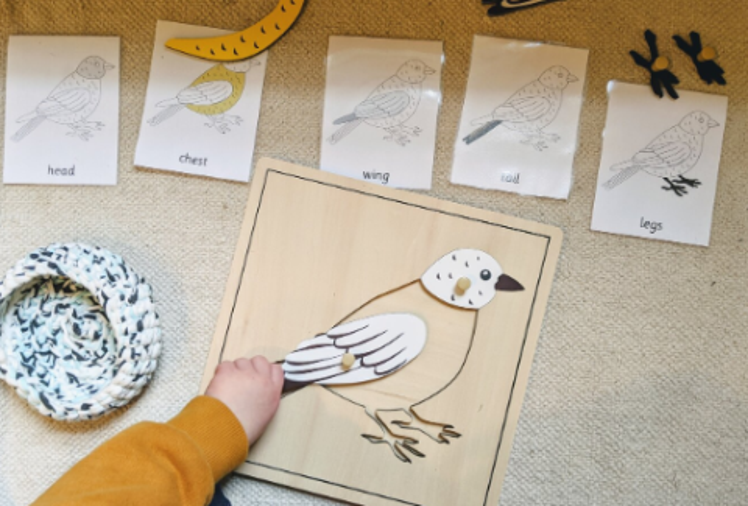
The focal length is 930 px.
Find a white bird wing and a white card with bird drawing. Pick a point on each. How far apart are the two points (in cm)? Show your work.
White bird wing: at (363, 344), depth ≈ 72.4 cm
White card with bird drawing: at (659, 164), depth ≈ 73.4 cm
Gap across the image ≈ 27.4 cm
Depth gap = 73.4 - 72.4 = 1.0 cm
Total distance = √(gap across the image² + depth gap²) = √(27.4² + 1.0²) = 27.4 cm
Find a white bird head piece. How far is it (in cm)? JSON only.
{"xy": [468, 279], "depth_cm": 72.2}
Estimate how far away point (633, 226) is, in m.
0.73
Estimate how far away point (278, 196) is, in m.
0.73
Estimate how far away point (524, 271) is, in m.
0.73
